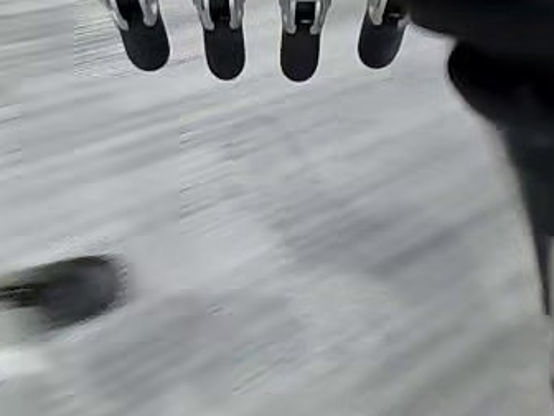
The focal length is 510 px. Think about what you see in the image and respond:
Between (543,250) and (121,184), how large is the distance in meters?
0.544

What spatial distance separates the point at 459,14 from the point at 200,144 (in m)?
0.577

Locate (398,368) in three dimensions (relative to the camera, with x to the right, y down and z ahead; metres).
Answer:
(0.162, 0.215, 0.692)

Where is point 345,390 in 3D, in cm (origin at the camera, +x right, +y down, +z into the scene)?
(8.7, 23.1, 66.1)

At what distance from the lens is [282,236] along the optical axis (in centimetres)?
65.1

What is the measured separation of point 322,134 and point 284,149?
61mm

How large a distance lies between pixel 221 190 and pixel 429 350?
364 mm

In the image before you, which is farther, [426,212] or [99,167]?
[426,212]

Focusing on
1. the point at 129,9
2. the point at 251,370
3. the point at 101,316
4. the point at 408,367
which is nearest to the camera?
the point at 129,9

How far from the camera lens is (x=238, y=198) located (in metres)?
0.635

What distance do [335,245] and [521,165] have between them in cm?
60.8

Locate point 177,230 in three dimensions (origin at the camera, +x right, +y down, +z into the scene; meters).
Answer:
(-0.117, 0.025, 0.605)

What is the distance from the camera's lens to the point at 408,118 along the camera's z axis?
0.741m

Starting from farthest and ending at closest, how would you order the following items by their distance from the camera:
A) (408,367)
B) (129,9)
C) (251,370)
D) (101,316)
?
1. (408,367)
2. (251,370)
3. (101,316)
4. (129,9)

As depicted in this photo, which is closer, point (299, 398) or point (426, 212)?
point (299, 398)

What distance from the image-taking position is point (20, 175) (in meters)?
0.552

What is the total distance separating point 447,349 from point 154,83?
53.2 cm

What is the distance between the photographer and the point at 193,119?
625mm

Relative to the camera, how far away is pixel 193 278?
607 mm

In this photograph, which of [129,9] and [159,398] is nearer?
[129,9]

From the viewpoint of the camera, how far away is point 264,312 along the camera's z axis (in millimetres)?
632

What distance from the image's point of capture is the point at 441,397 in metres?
0.712

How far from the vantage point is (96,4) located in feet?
1.955
